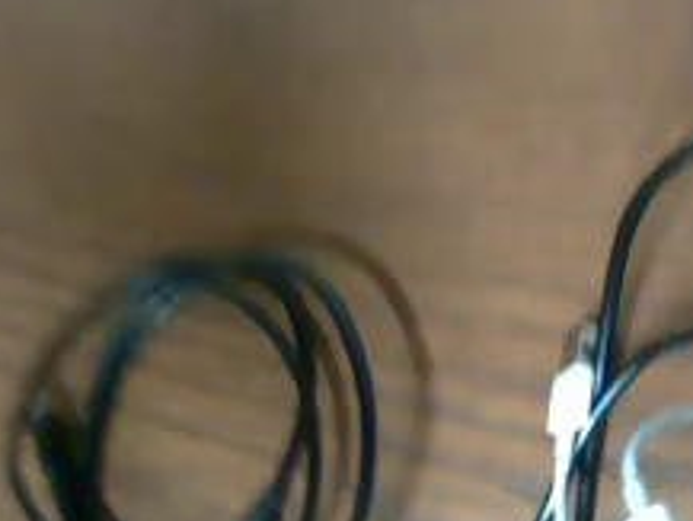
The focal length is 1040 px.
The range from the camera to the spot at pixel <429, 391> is 29 centimeters.
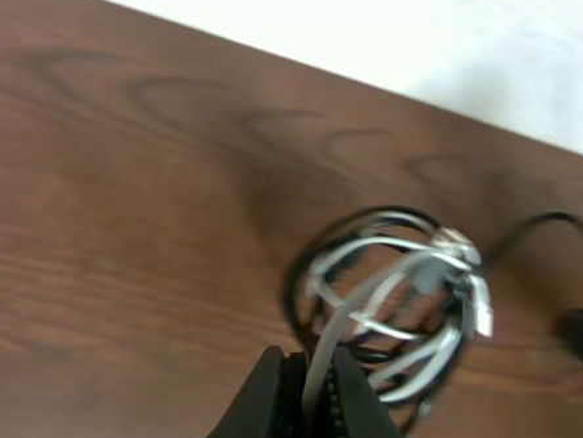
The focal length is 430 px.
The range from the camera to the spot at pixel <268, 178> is 43 centimeters.
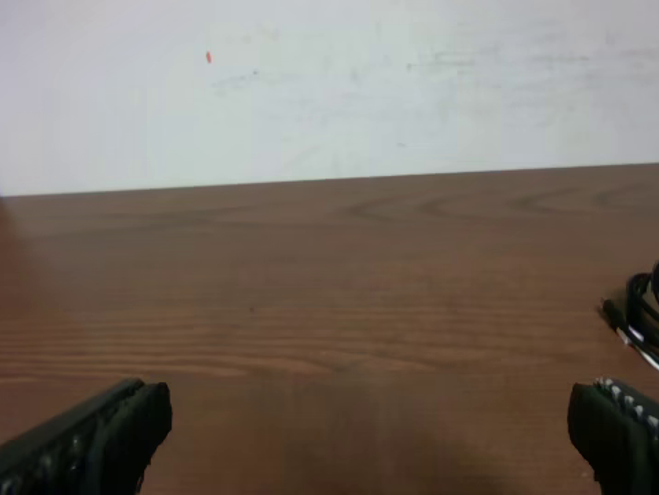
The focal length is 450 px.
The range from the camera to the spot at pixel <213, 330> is 38 centimeters.
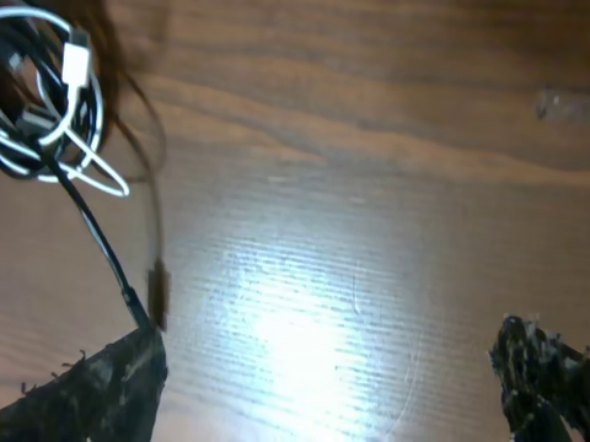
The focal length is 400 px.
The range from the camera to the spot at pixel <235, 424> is 27 centimeters.
